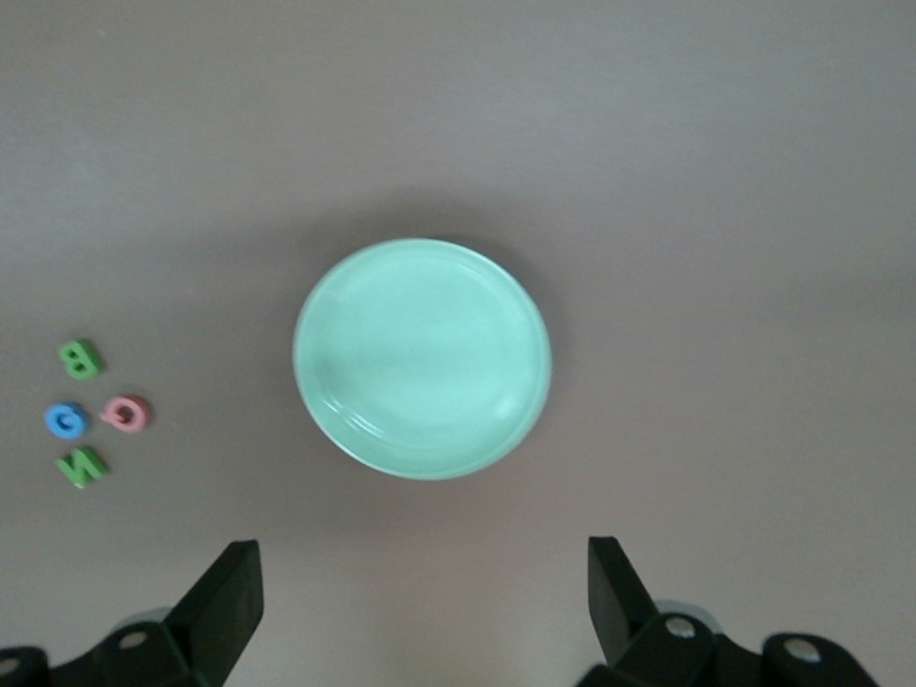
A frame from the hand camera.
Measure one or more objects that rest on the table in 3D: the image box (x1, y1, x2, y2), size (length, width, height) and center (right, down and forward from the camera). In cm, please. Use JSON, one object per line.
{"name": "turquoise plate", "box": [293, 239, 551, 479], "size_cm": [19.6, 19.3, 2.2], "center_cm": [-2.8, 1.5, 44.7]}

